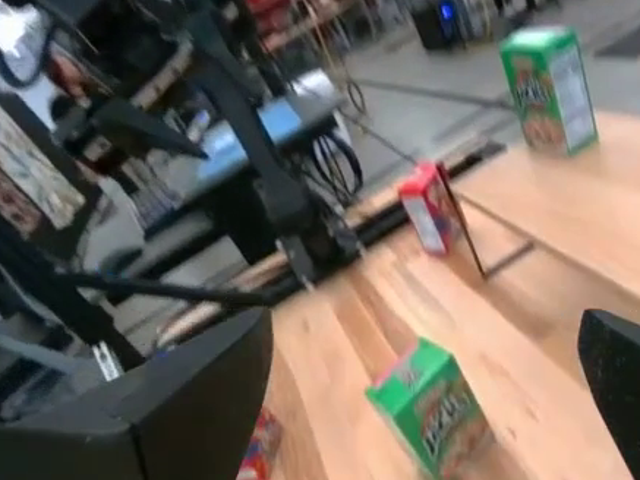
Which one is more distant from the lens: pixel [318, 215] or pixel [216, 204]?
Given pixel [318, 215] and pixel [216, 204], the farther one from the lens is pixel [216, 204].

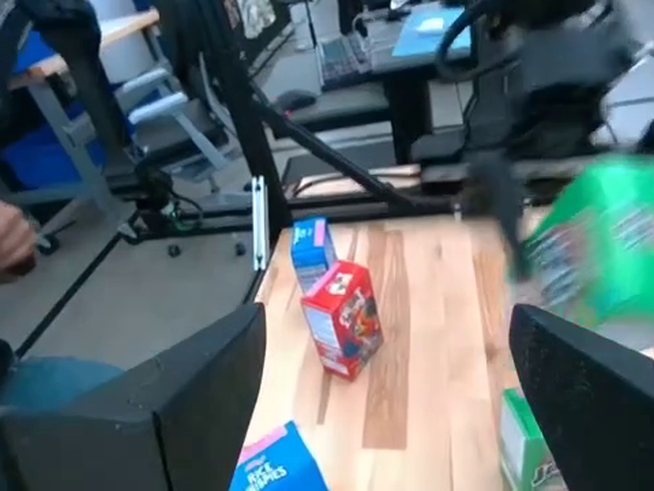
Which one is more distant from the lens: pixel [136, 424] or pixel [547, 418]?
Given pixel [136, 424] and pixel [547, 418], the farther one from the lens is pixel [547, 418].

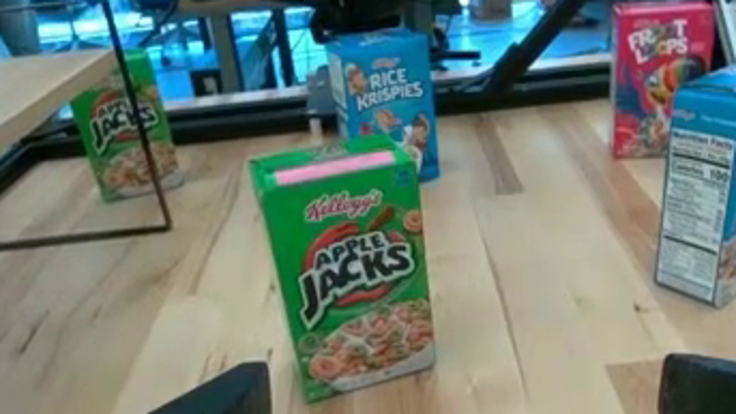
Which one is more distant from the lens: pixel [513, 166] or pixel [151, 374]?
Given pixel [513, 166] and pixel [151, 374], the farther one from the lens is pixel [513, 166].

